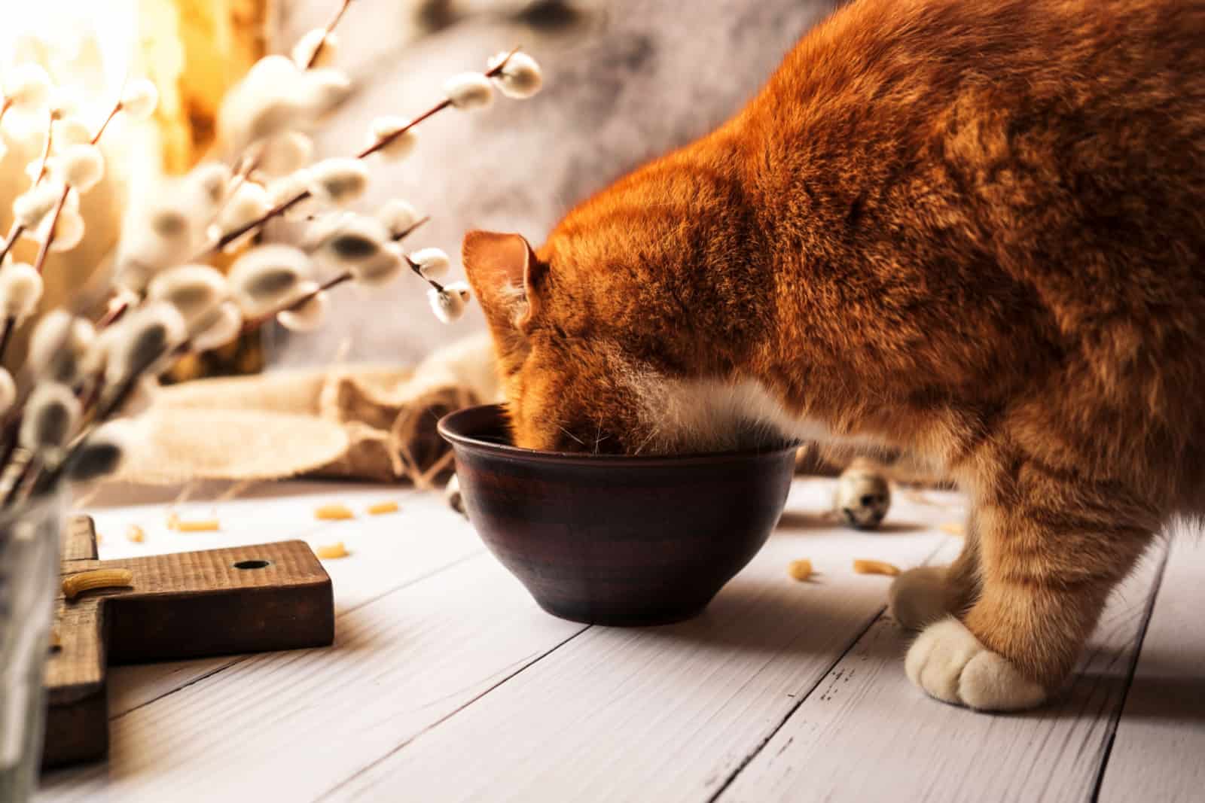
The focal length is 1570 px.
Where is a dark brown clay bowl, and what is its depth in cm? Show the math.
Position in the image: (614, 520)
Edge pixels: (463, 496), (764, 542)
Apparent size = sqrt((764 - 463)^2 + (542 - 496)^2) = 304 px
Actual size: about 12.0 cm
Distance from the camera = focal length * actual size / apparent size = 1570 * 12.0 / 304 = 62.0 cm
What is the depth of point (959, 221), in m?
0.560
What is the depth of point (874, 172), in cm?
57.8
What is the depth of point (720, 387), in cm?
62.3
